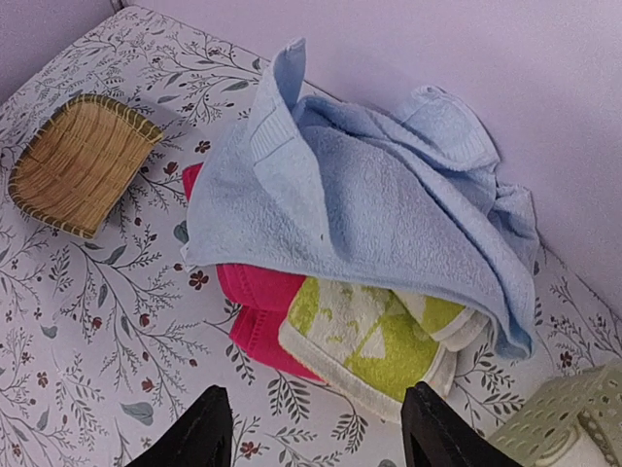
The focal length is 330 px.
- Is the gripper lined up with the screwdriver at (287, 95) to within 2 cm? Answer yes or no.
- I don't see any screwdriver in this image.
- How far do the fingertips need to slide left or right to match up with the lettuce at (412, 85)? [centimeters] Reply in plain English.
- I'd need a view that shows the lettuce, and this one doesn't.
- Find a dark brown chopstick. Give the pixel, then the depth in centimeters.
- The camera can't see the dark brown chopstick from here.
- Find the pink towel and give the pixel.
- (255, 302)
